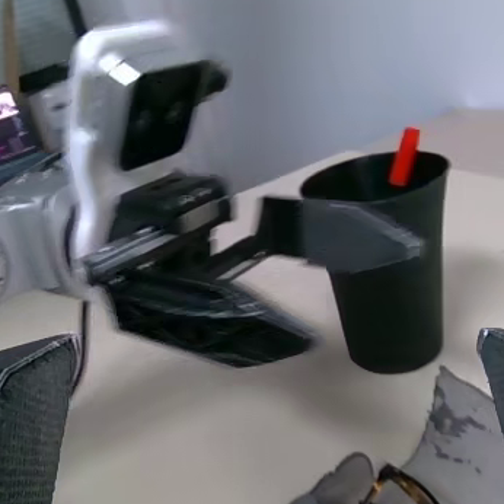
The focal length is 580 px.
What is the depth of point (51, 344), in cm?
9.2
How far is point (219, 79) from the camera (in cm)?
23.7
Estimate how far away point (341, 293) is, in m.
0.335
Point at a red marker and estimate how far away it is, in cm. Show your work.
Pixel: (402, 166)
Endpoints: (397, 185), (413, 129)
Size in pixels = √((413 − 397)² + (185 − 129)²) = 58 px
Real size ≈ 3.2 cm
Depth = focal length × real size / size in pixels = 580 × 3.2 / 58 = 32.0 cm
